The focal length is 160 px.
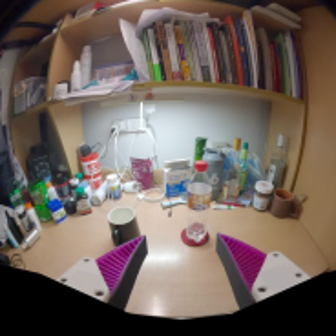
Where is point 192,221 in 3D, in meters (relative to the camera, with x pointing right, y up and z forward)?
(0.068, -0.152, 0.428)

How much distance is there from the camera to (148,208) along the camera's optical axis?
647 millimetres

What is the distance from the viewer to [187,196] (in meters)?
0.70

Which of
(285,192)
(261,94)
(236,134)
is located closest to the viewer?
(261,94)

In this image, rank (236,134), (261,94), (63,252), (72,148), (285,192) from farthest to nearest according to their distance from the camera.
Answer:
(236,134)
(72,148)
(285,192)
(261,94)
(63,252)

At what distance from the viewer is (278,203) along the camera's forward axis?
0.51 metres

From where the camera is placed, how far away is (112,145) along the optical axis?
91.1 cm

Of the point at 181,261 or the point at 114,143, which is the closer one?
the point at 181,261

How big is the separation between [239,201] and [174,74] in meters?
0.58

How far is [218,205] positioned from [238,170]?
0.555ft

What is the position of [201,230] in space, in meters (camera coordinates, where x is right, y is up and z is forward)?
(0.098, -0.186, 0.439)

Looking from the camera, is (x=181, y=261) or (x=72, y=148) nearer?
(x=181, y=261)

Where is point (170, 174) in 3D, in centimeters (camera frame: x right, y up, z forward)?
(1.1, -2.6, 67.1)

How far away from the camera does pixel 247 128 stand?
811mm

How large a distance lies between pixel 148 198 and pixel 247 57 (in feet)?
2.35

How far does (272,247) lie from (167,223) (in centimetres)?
39.0

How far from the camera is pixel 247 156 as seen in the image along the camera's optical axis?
2.153ft

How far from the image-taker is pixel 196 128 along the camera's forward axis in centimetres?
84.5

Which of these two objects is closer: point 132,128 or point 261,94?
point 261,94

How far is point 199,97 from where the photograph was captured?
0.78 m

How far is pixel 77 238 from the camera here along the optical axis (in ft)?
1.52

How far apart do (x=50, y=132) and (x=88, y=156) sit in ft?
1.69

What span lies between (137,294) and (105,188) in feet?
1.70
